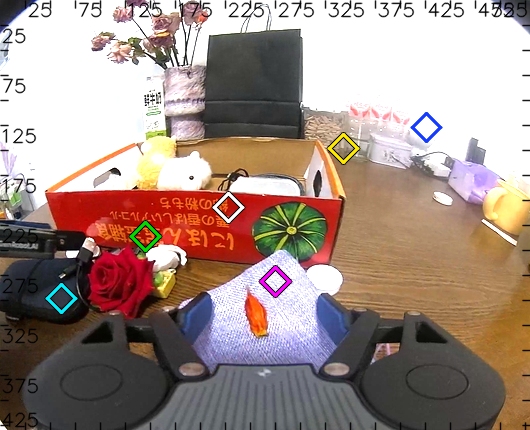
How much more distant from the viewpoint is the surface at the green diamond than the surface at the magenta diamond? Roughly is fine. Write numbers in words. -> four centimetres
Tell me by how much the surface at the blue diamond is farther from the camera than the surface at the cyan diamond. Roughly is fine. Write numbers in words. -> thirty-eight centimetres
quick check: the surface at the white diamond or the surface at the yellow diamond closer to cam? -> the surface at the white diamond
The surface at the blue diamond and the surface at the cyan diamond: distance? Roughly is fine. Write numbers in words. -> eighty-one centimetres
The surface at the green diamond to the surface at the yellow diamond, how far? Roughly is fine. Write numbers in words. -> fifty-four centimetres
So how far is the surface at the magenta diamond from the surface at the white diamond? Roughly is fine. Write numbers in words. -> seven centimetres
